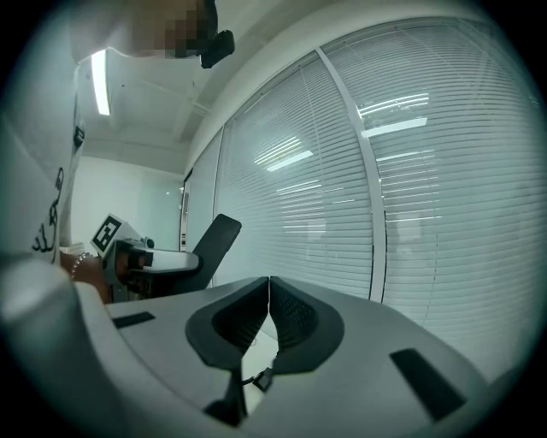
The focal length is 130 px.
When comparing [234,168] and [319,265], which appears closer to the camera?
[319,265]

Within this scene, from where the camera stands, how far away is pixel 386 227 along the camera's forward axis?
29.2 cm

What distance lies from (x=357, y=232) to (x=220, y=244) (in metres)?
0.384

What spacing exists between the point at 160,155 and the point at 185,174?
33.27 inches

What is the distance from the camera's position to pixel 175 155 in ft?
8.059

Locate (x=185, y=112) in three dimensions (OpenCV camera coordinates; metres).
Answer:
(-1.660, -1.969, 1.744)

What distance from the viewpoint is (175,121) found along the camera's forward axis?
1925 mm

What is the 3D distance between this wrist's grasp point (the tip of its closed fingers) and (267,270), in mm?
525

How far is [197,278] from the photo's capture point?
0.149m

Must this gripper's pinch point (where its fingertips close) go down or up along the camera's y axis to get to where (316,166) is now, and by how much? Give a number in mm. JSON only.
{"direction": "up", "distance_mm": 253}

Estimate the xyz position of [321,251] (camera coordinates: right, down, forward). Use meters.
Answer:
(0.169, 0.124, 0.434)

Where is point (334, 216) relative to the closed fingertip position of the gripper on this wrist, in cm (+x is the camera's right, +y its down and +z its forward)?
(21.3, -5.7, 31.0)

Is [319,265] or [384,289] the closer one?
[384,289]

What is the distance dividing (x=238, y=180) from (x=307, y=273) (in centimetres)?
70.1

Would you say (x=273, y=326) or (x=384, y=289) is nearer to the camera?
(x=384, y=289)

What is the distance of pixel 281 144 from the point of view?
611mm

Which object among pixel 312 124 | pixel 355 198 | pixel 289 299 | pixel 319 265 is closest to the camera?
pixel 289 299

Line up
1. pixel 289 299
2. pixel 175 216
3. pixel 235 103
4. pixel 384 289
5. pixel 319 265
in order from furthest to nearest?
pixel 175 216 > pixel 235 103 > pixel 319 265 > pixel 384 289 > pixel 289 299

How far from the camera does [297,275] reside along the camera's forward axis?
0.489 meters

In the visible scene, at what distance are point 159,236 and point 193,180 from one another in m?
1.542

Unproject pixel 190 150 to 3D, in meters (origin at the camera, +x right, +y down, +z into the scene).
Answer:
(-1.919, -1.531, 2.454)

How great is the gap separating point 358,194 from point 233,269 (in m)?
0.790

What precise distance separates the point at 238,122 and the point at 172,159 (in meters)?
2.552

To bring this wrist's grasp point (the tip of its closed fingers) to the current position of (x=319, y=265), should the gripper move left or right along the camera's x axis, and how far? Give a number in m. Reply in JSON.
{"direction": "right", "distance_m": 0.169}

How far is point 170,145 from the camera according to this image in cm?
235.6

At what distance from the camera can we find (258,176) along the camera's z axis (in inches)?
27.64

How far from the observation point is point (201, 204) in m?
1.300
